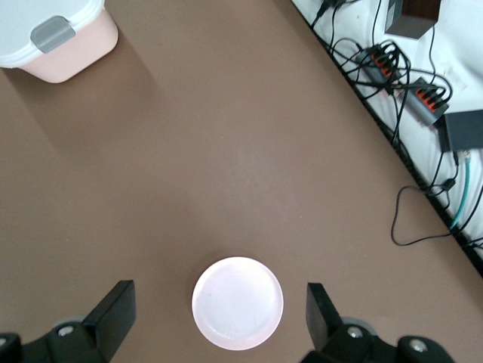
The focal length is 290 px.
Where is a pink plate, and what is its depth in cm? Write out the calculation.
Position in the image: (238, 302)
Endpoints: (192, 303), (283, 303)
Size in the image = 283 - 192 = 91 px
True size ~ 18.6 cm
Depth = focal length * true size / size in the image = 290 * 18.6 / 91 = 59.3 cm
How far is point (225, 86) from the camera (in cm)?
64.7
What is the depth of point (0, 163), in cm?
61.8
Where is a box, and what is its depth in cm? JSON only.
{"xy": [53, 38], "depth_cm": 48.4}
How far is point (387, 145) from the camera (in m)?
0.647
